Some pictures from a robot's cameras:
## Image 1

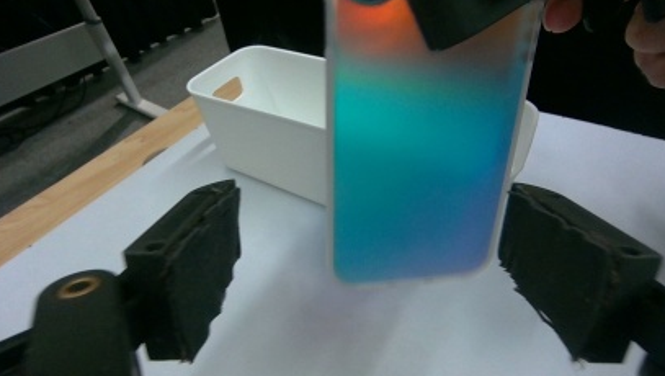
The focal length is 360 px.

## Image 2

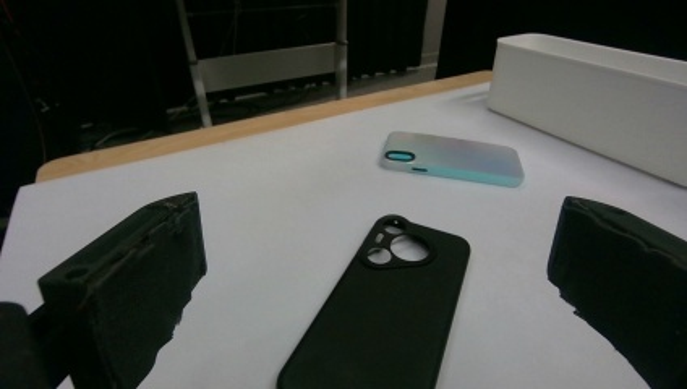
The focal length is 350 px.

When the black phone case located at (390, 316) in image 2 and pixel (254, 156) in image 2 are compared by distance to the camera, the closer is the black phone case located at (390, 316) in image 2.
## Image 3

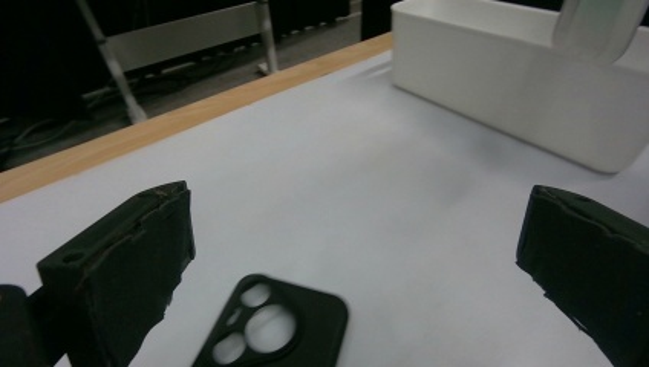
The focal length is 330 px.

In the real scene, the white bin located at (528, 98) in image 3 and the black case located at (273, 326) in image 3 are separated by 294 millimetres, point to point.
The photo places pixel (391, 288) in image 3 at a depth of 223 millimetres.
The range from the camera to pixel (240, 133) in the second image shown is 483 millimetres.
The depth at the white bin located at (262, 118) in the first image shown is 280 millimetres.
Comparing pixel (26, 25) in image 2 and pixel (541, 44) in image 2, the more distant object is pixel (26, 25) in image 2.
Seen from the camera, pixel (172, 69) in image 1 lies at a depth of 1973 millimetres.
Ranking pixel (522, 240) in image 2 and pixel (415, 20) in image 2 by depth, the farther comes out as pixel (415, 20) in image 2.
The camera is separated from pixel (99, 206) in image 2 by 316 millimetres.
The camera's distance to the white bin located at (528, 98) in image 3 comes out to 305 millimetres.
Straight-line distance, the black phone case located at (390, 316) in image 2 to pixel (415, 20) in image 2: 2743 millimetres.
